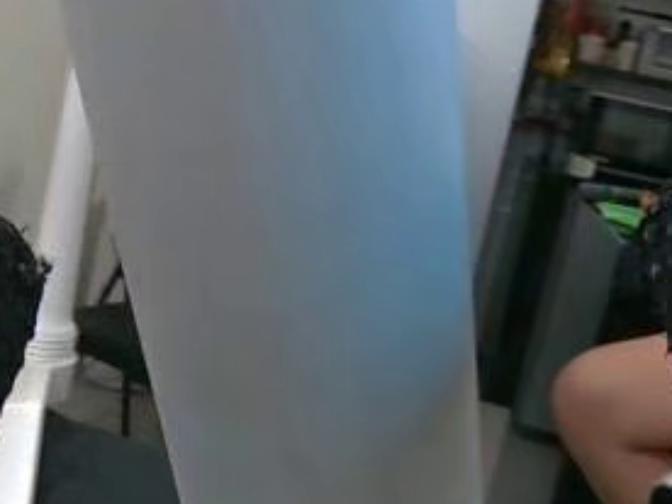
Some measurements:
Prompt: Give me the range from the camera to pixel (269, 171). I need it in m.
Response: 0.086 m

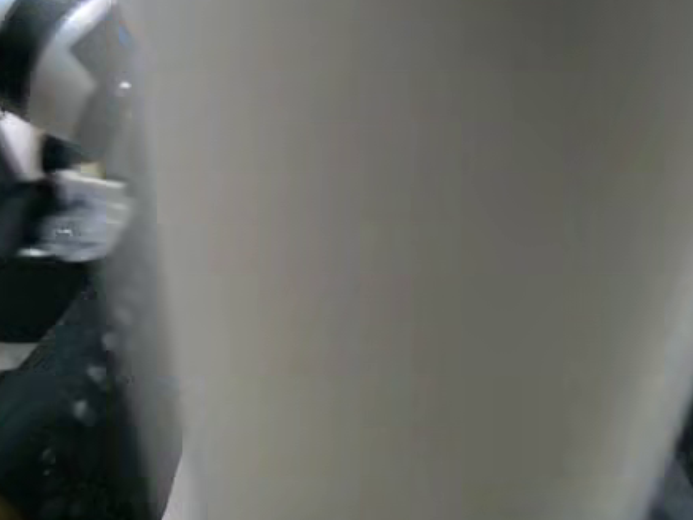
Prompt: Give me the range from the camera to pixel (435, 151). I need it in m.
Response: 0.046 m

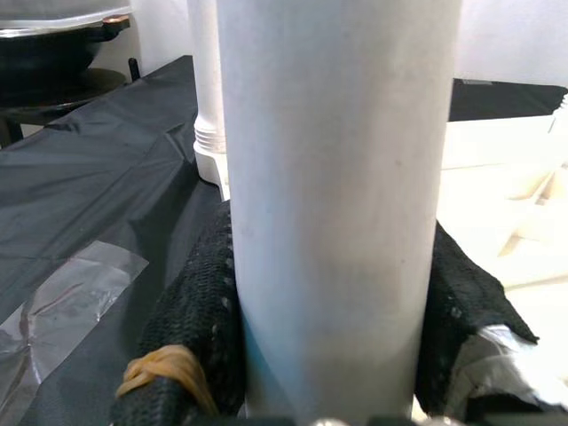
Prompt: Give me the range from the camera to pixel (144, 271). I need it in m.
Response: 0.241 m

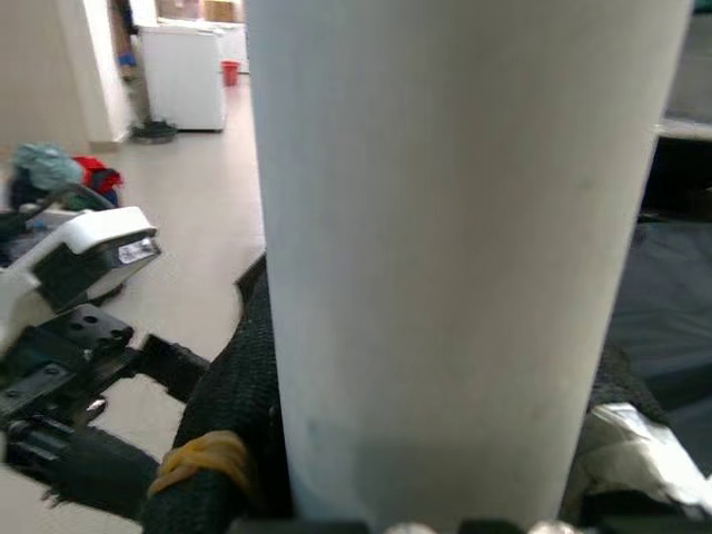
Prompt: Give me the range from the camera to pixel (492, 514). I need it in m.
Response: 0.059 m

